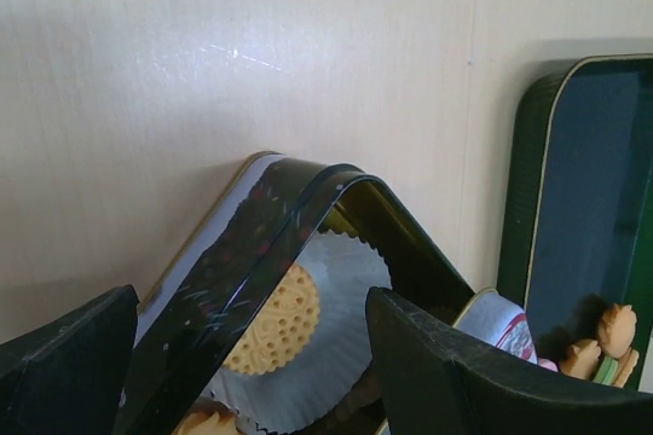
Calling sorted(objects, key=lambda o: o.y) on pixel coordinates with y pointing down, which is last, the tan cookie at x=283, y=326 or the paper cup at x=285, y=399?
The paper cup
If the image is read out row by row starting from the top, is the tan cookie reached after the paper cup?
No
